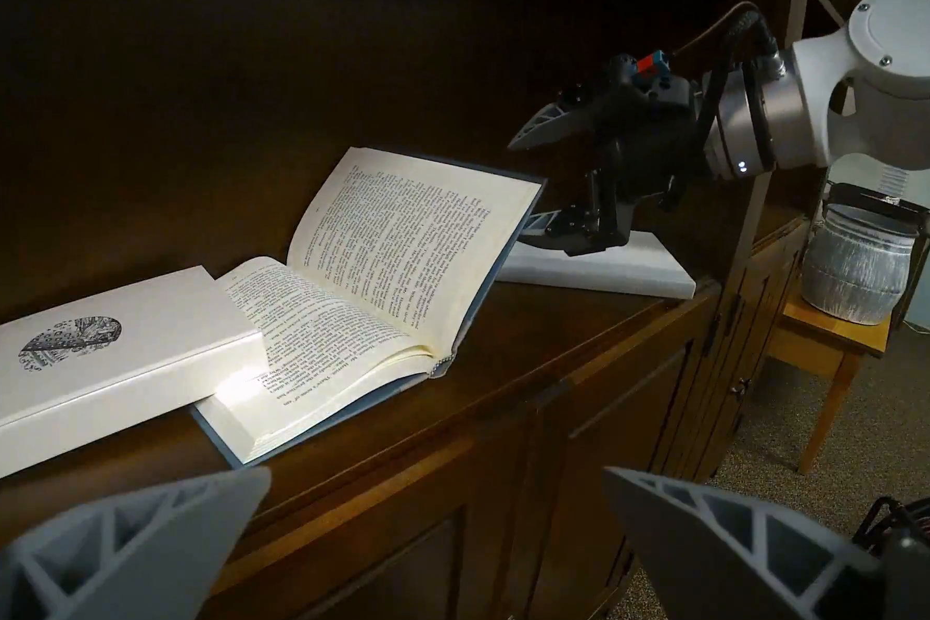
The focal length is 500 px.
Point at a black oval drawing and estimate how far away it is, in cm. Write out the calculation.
Pixel: (85, 334)
Edges: (19, 357), (119, 321)
Size in pixels = sqrt((119 - 19)**2 + (357 - 321)**2) = 106 px
Actual size ~ 7.3 cm
Depth = focal length * actual size / size in pixels = 500 * 7.3 / 106 = 34.4 cm
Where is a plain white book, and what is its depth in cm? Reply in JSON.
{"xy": [11, 395], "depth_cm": 27.8}
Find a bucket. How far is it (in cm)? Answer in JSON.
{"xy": [857, 259], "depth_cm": 116.9}
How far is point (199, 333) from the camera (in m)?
0.339
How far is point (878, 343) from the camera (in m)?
1.169
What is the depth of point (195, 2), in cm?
37.7
